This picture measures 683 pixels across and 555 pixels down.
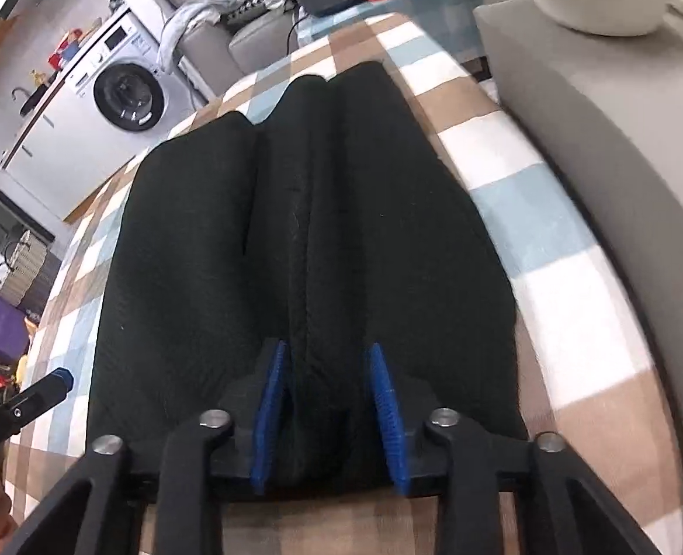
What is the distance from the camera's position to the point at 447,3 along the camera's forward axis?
0.717m

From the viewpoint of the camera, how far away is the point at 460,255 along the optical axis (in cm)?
15.7

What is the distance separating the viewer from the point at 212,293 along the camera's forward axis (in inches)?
7.52

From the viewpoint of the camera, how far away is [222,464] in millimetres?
68

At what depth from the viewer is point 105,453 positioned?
62mm

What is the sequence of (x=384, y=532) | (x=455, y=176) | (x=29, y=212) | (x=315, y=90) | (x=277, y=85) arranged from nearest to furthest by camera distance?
(x=384, y=532) → (x=455, y=176) → (x=315, y=90) → (x=277, y=85) → (x=29, y=212)

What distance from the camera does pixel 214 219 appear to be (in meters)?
0.224

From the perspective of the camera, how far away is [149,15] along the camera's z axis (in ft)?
4.212

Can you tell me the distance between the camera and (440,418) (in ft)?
0.257

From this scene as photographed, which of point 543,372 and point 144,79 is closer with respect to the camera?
point 543,372

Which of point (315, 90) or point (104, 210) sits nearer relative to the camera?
point (315, 90)

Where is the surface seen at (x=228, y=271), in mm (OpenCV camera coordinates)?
(-64, -3, 199)

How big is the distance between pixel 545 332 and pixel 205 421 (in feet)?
0.418

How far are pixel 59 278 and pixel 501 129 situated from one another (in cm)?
67.8

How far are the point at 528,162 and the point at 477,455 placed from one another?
0.549 ft

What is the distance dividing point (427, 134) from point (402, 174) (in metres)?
0.054

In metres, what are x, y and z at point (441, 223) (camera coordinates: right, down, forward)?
(0.049, -0.026, 0.169)

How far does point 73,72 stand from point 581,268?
2.337 m

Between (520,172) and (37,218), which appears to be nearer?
(520,172)

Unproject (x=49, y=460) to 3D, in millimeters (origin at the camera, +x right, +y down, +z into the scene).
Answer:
(-319, 208, 261)

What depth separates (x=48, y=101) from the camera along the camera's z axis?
1.500 m

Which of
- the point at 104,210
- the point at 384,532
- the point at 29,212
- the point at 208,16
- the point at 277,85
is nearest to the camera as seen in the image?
the point at 384,532

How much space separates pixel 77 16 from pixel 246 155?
2672 mm
